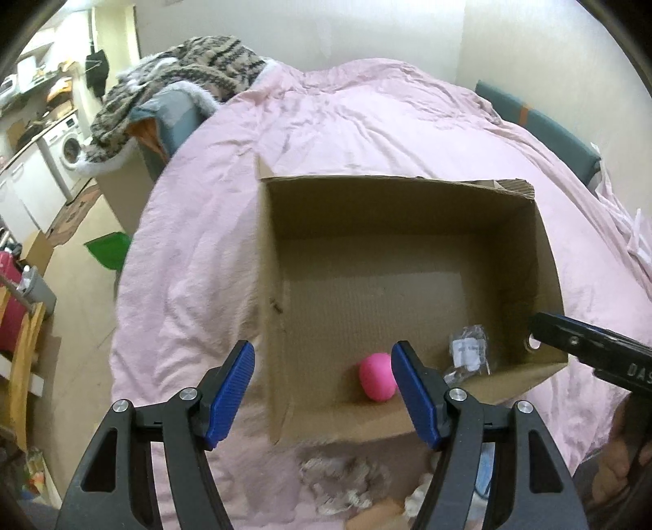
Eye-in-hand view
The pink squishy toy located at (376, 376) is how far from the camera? Approximately 7.8 in.
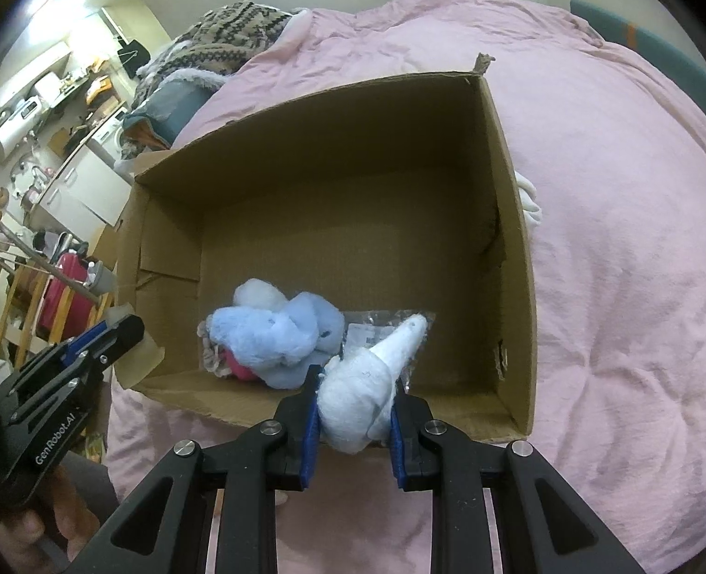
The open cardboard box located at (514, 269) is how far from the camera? Approximately 4.5 in.
